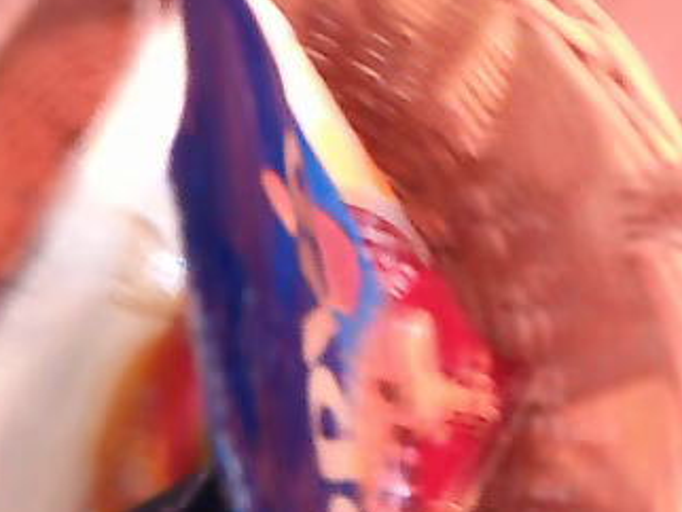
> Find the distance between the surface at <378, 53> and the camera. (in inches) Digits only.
10.3
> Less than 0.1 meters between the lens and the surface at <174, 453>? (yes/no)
No
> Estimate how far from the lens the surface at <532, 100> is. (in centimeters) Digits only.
25.5
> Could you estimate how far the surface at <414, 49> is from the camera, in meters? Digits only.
0.259
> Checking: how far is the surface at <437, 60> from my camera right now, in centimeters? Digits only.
26.0
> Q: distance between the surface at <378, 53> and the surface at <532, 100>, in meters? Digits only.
0.044
